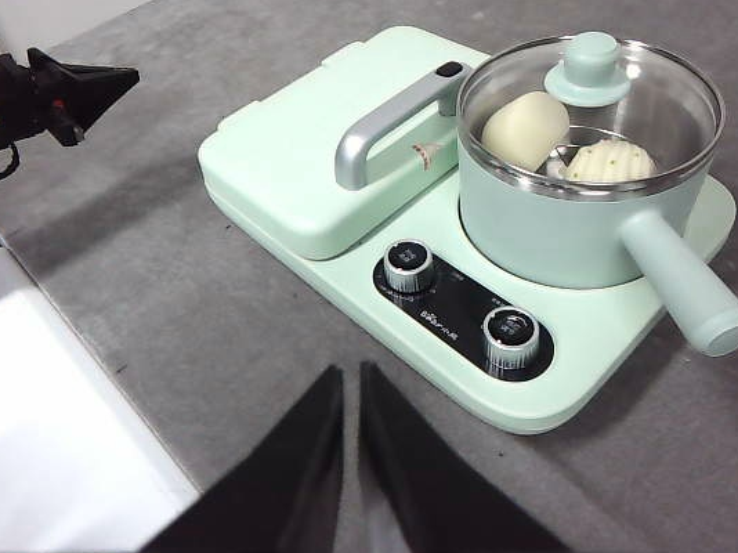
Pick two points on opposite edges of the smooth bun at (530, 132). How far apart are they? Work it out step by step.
Physical size: about 4.3 cm
Opposite edges: (501, 107), (551, 150)
Size in pixels = sqrt((551 - 501)^2 + (150 - 107)^2) = 66 px
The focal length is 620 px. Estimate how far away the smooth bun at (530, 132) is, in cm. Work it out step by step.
Distance from the camera = focal length * physical size / size in pixels = 620 * 4.3 / 66 = 40.4 cm
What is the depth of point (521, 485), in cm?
37.8
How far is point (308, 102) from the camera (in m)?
0.53
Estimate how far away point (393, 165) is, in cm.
45.9
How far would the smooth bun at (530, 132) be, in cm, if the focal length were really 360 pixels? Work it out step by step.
Distance from the camera = focal length * physical size / size in pixels = 360 * 4.3 / 66 = 23.5 cm
